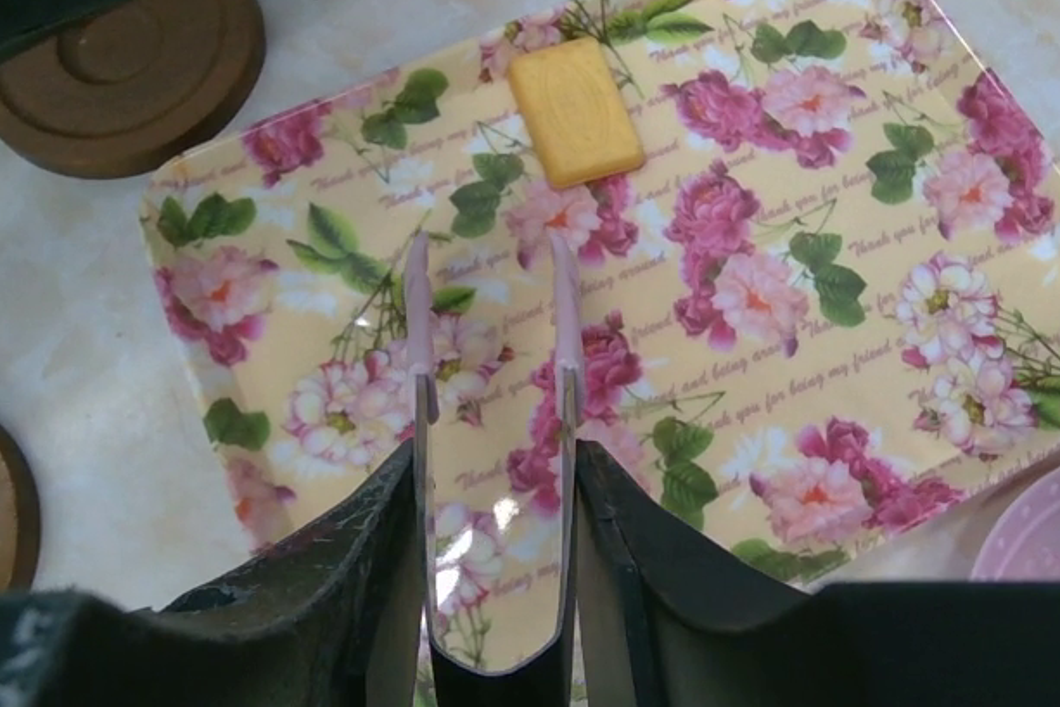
[request] width of the yellow rectangular pastry? [centimeters] Leave out the unit.
[reply] 3.5
[request] How far would I have to move to get from the brown saucer at (130,87) to the yellow rectangular pastry at (569,97) in a straight line? [centimeters] Leave out the unit.
[reply] 16.1
